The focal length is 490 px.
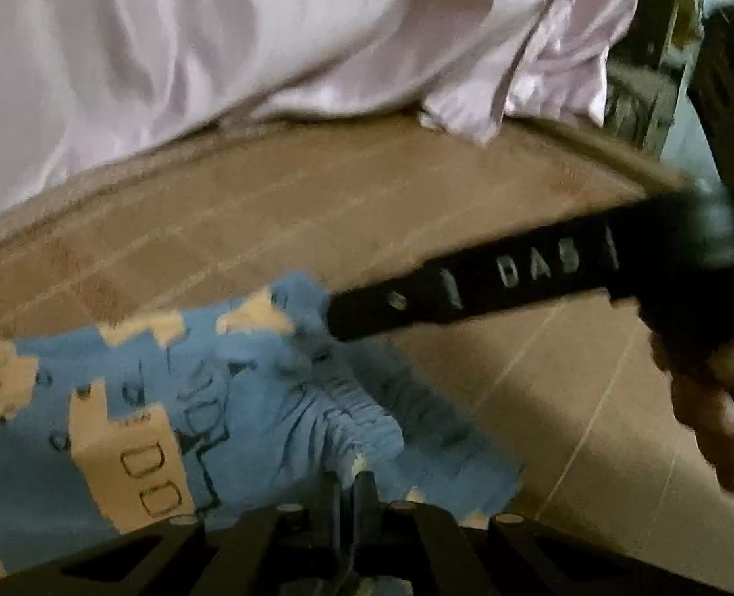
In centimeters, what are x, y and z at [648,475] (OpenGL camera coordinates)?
(15.6, -9.2, -22.2)

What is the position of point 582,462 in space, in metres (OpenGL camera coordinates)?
(0.114, -0.082, -0.226)

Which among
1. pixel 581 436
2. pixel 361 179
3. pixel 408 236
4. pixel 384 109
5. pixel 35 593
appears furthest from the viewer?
pixel 384 109

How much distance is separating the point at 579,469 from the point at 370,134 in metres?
0.429

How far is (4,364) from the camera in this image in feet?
0.662

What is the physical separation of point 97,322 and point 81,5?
0.952ft

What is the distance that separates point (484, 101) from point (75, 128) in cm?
48.3

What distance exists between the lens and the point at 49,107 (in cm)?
34.2

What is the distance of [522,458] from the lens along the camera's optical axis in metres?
0.222

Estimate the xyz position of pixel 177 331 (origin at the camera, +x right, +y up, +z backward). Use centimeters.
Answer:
(-9.9, -1.6, -24.2)

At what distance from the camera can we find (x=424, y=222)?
38.7cm

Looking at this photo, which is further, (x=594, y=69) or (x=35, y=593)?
(x=594, y=69)

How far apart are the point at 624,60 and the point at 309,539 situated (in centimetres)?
89.4

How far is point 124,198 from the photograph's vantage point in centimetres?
36.7

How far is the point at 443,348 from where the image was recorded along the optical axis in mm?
275

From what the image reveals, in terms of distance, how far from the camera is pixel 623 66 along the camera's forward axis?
669mm

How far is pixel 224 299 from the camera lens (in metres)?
0.282

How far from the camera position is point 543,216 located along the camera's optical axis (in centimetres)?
43.9

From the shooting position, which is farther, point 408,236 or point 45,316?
point 408,236

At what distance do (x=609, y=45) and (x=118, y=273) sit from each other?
29.99 inches

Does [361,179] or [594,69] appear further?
[594,69]

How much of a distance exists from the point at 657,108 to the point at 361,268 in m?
0.634

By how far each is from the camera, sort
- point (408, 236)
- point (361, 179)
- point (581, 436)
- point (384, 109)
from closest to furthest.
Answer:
point (581, 436)
point (408, 236)
point (361, 179)
point (384, 109)
